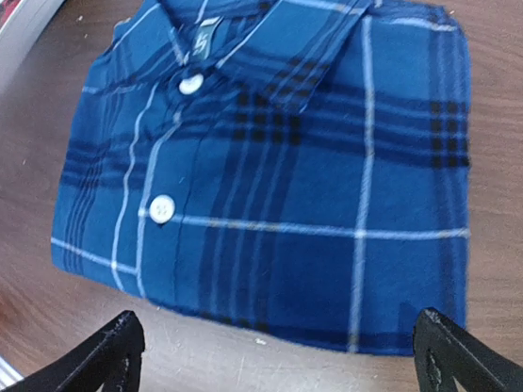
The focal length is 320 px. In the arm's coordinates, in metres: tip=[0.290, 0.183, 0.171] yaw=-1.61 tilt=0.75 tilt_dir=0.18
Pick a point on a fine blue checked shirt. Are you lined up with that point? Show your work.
Fine blue checked shirt: pixel (266, 171)
Spot straight below the gripper: (294, 319)
Error right in the picture ≈ -0.013 m
Error up in the picture ≈ 0.066 m
Picture right, in the arm's axes = (cos(yaw), sin(yaw)) = (cos(-1.61), sin(-1.61)) = (-0.039, -0.999)
Picture up, in the arm's axes = (-sin(yaw), cos(yaw)) = (0.999, -0.039)
Move = error right · picture right + error up · picture up = -0.013 · (-0.039, -0.999) + 0.066 · (0.999, -0.039) = (0.066, 0.010) m
Target = tip + move = (0.290, 0.183) + (0.066, 0.010) = (0.356, 0.193) m
Distance to move = √(0.066² + 0.010²) = 0.067 m
Lined up (within 0.02 m)? 0.067 ≥ 0.02, so no
